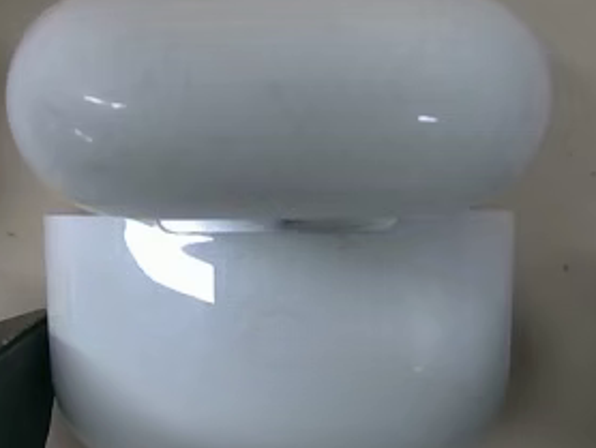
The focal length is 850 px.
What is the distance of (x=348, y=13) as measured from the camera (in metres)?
0.064

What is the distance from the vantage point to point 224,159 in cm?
6.5

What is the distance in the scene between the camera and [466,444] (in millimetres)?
87

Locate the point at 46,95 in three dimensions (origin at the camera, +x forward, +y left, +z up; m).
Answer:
(0.064, 0.019, 0.010)

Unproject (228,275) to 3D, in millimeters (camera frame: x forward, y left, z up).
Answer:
(84, 7, -5)

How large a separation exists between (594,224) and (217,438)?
52 millimetres

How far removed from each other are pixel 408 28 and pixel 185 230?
3.1 cm

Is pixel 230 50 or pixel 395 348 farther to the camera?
pixel 395 348

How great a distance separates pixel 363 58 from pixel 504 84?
1.1 cm

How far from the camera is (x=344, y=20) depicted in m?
0.064

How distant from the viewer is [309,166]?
66mm

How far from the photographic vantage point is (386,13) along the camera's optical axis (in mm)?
65

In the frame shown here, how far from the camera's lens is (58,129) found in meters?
0.064

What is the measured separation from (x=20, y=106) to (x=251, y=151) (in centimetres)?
1.8

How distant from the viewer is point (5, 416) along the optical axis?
0.079 m

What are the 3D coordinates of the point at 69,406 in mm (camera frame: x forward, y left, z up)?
(88, 24, -19)

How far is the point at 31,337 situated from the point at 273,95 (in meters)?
0.042

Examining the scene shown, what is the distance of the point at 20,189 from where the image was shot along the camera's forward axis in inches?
3.94
